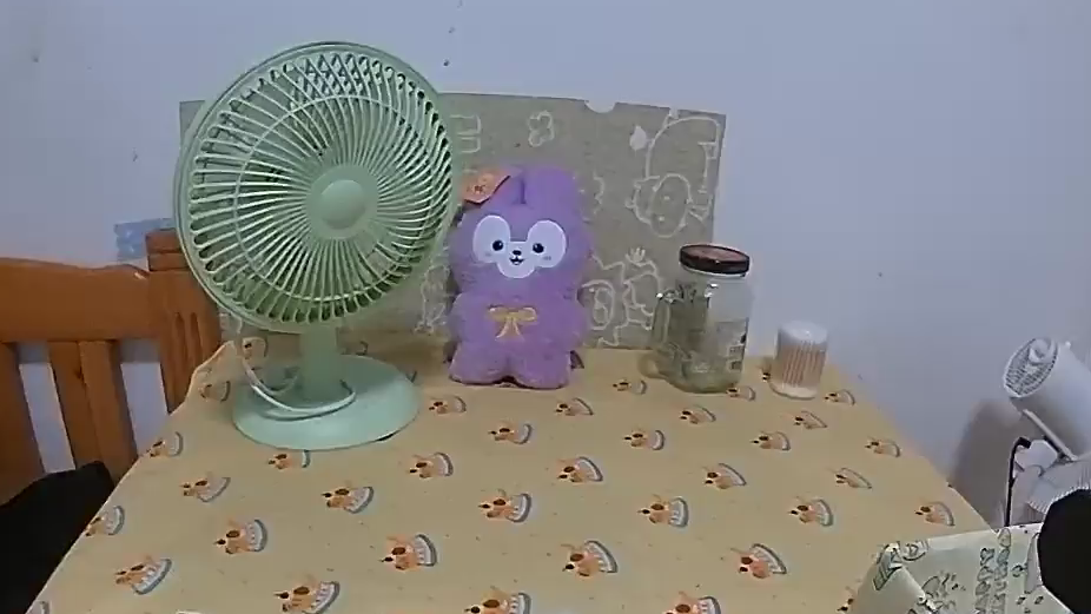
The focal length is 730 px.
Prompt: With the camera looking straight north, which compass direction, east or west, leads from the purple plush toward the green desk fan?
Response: west

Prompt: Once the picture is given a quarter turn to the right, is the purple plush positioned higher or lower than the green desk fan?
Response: lower

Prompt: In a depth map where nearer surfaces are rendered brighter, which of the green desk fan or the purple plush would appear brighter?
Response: the green desk fan

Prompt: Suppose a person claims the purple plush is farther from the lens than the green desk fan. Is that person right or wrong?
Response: right

